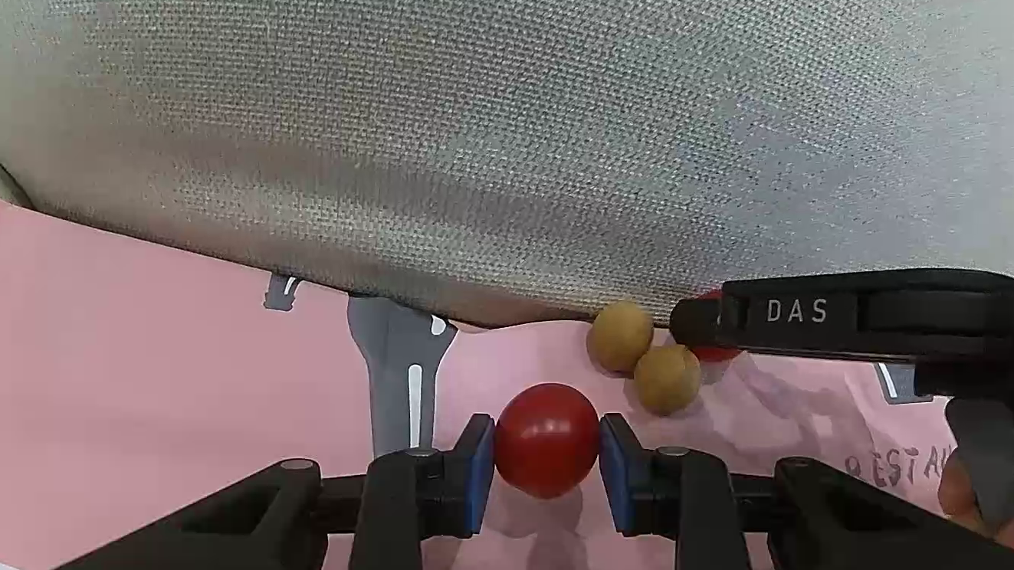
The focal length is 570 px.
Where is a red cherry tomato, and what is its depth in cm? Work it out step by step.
Location: (546, 439)
Opposite edges: (546, 383), (546, 499)
Apparent size = 499 − 383 = 116 px
Actual size ≈ 2.9 cm
Distance = focal length × actual size ÷ apparent size = 570 × 2.9 ÷ 116 = 14.2 cm
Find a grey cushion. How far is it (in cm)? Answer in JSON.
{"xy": [512, 49], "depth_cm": 17.2}
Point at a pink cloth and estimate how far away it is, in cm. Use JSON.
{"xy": [129, 348], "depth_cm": 15.8}
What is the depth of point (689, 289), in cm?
24.2
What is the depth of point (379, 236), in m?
0.21
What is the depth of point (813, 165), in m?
0.21
